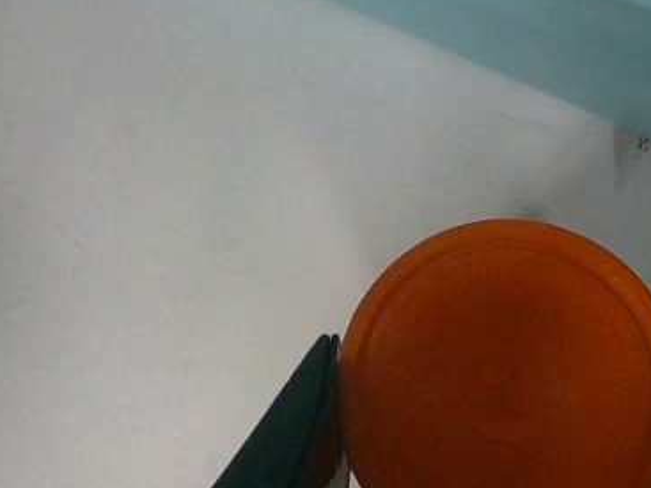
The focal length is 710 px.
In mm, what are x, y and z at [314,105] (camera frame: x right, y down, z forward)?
(-3, -37, 189)

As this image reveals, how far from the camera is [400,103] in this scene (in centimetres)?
18.3

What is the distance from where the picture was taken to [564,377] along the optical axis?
0.281ft

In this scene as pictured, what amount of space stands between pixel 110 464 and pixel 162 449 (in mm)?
15

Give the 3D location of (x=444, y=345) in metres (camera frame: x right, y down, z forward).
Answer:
(0.015, 0.013, 0.090)

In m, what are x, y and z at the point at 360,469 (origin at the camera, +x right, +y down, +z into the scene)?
(0.005, 0.028, 0.091)

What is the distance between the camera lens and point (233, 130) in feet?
0.638

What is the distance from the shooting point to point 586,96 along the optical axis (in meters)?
0.147

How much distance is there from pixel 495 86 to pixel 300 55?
5.3 cm

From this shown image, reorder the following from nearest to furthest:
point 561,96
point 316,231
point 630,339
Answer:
point 630,339 → point 561,96 → point 316,231

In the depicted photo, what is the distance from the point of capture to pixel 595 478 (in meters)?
0.084

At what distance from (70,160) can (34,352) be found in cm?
5.4

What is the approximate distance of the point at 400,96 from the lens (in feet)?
0.600

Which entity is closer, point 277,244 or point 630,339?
point 630,339

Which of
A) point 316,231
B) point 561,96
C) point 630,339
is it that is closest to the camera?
point 630,339

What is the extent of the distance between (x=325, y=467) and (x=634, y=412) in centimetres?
3.7

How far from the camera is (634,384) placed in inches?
3.29

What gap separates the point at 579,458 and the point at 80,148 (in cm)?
16.7

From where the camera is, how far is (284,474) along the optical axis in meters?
0.075

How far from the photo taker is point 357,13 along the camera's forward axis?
185mm

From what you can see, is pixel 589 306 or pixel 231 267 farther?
pixel 231 267

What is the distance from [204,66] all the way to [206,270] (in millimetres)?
56
